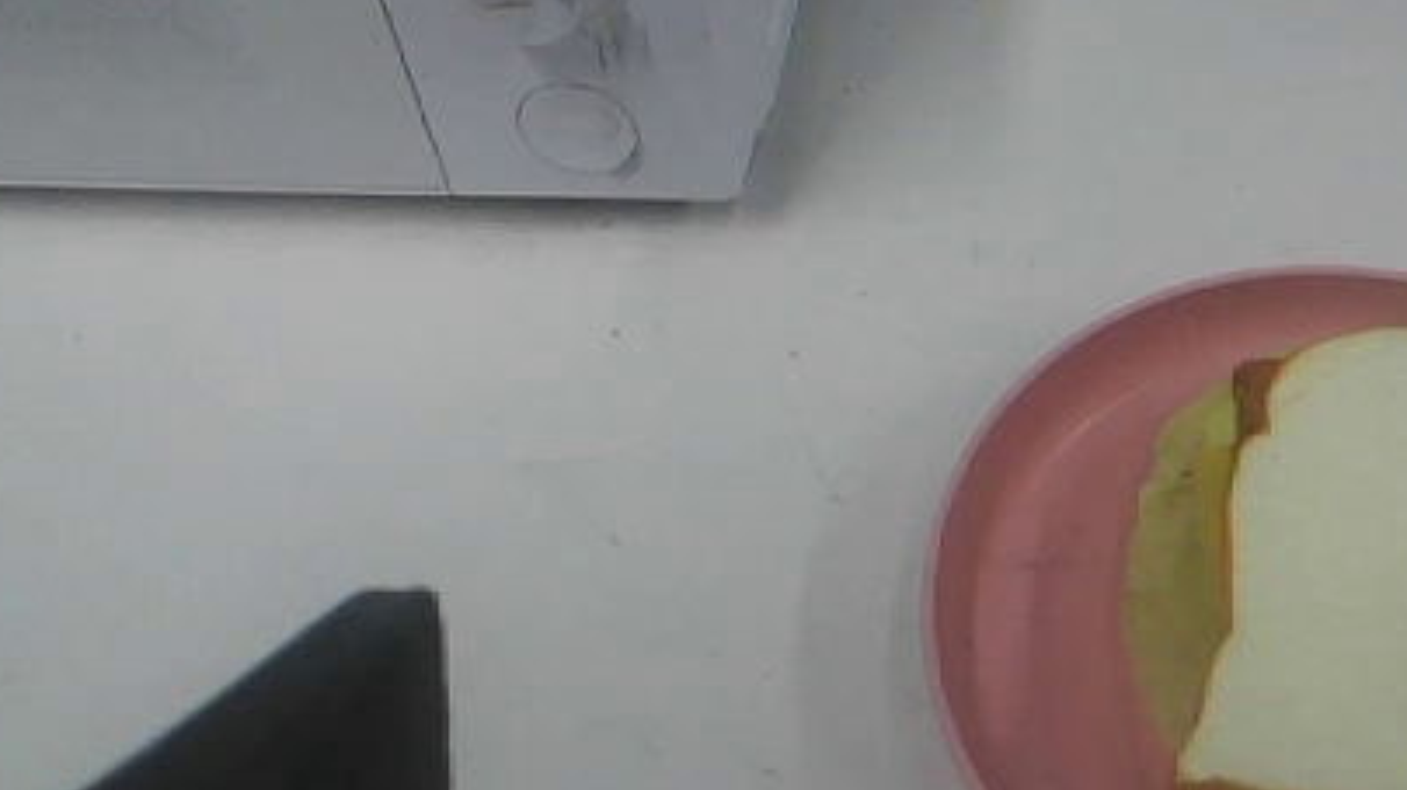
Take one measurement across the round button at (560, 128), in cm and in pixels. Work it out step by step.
Real span ~ 3.5 cm
Opposite edges: (520, 128), (635, 128)
Span in pixels = 635 - 520 = 115 px
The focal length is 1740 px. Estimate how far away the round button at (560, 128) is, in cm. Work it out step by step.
Distance = focal length * real span / span in pixels = 1740 * 3.5 / 115 = 53.0 cm
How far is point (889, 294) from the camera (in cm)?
52.8
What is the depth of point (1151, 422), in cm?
47.9
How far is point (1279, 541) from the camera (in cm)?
39.8
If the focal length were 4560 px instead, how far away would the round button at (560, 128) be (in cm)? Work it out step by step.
Distance = focal length * real span / span in pixels = 4560 * 3.5 / 115 = 138.8 cm
